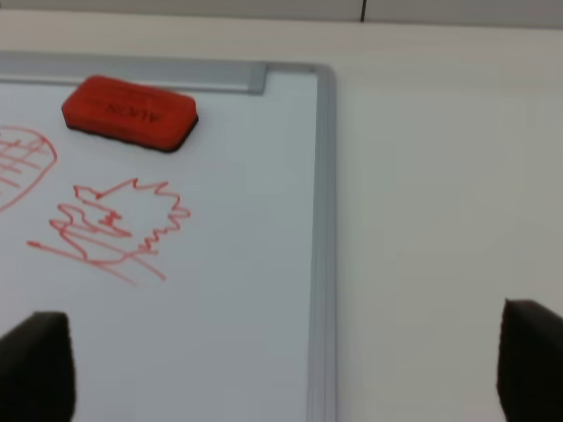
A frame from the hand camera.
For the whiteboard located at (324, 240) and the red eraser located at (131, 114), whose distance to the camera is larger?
the red eraser
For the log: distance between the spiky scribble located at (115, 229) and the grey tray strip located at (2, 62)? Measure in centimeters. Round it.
roughly 25 centimeters
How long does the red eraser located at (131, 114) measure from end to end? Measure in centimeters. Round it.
roughly 11 centimeters
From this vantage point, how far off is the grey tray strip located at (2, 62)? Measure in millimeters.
roughly 591 millimeters
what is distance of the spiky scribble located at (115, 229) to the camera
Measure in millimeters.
roughly 452 millimeters
